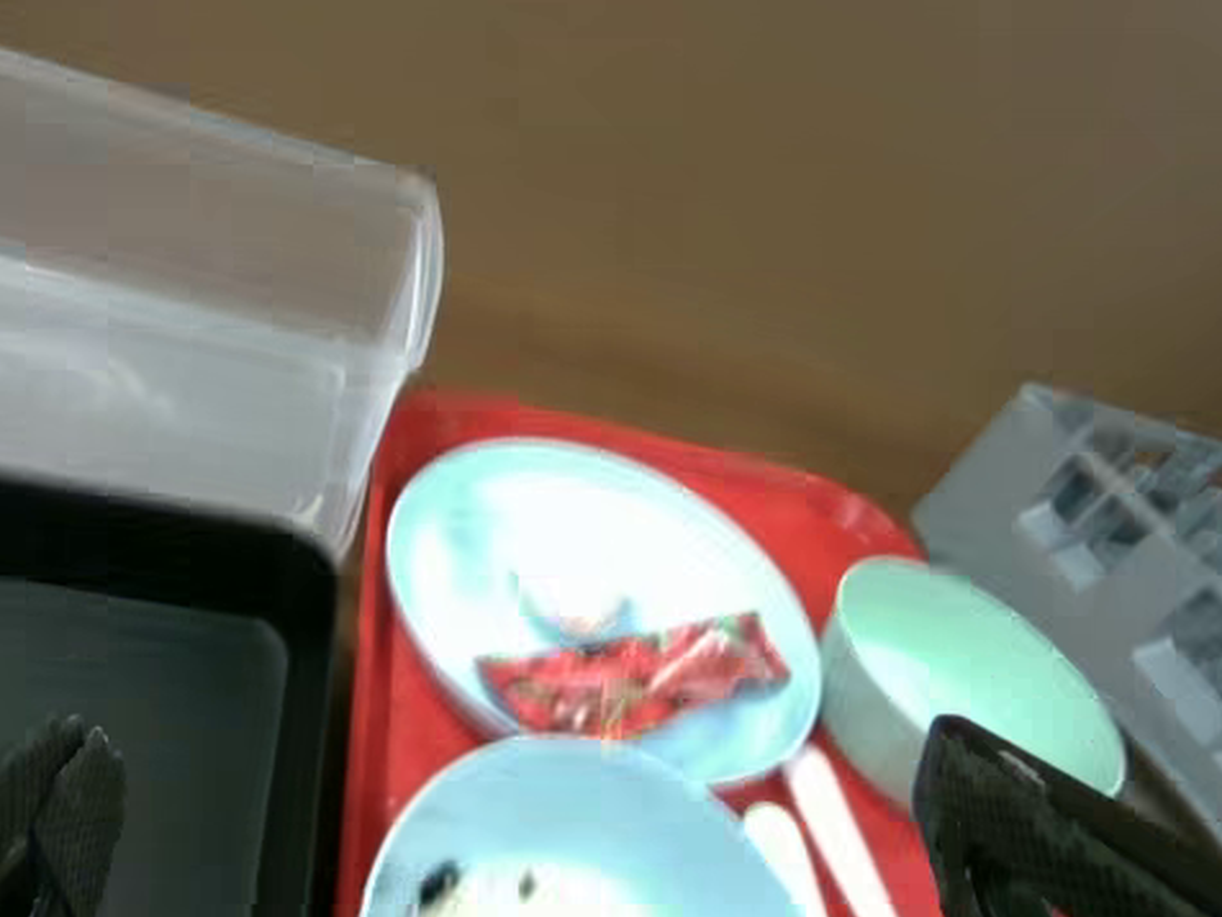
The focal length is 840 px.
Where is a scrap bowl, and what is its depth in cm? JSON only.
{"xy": [558, 836], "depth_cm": 25.9}
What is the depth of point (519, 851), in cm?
25.3
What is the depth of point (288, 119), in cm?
53.2
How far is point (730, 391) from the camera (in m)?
0.571
